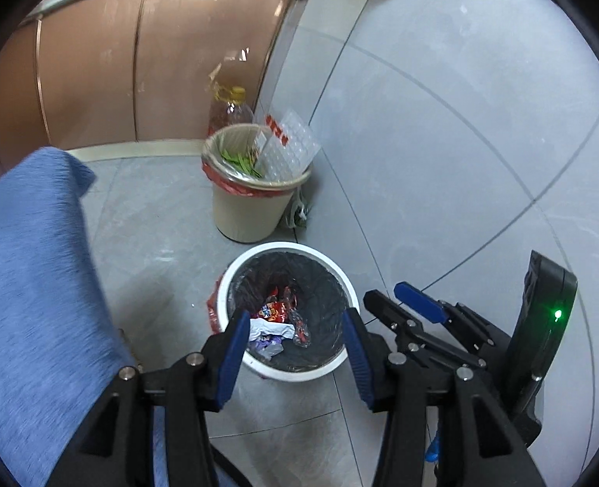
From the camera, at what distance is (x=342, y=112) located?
52.3 centimetres

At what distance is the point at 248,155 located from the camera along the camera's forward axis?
0.648m

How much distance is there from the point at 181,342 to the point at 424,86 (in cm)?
74.8

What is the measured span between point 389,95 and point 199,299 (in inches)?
25.96

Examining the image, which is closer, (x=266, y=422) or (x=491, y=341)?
(x=491, y=341)

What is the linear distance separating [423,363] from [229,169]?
0.498 m

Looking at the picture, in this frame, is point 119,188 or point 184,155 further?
point 184,155

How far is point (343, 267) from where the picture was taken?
55.1 cm

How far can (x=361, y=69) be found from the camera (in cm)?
43.5

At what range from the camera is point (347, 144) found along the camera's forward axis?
51.9 centimetres

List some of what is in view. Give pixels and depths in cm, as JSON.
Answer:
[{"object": "beige bin", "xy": [249, 211], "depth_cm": 59.7}, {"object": "oil bottle", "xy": [231, 109], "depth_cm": 65.7}, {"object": "white trash bin", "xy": [348, 286], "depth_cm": 43.7}]

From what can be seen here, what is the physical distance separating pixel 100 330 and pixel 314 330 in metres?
0.451

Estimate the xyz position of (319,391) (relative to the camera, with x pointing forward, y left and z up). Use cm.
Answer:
(54.2, -5.4, -38.9)

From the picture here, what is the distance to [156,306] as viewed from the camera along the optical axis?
53.3 centimetres

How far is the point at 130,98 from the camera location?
1.824 feet

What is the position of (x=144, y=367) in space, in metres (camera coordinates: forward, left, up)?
(0.434, 0.377, -0.299)

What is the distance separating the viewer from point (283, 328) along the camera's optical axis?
493mm

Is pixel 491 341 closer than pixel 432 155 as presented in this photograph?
Yes
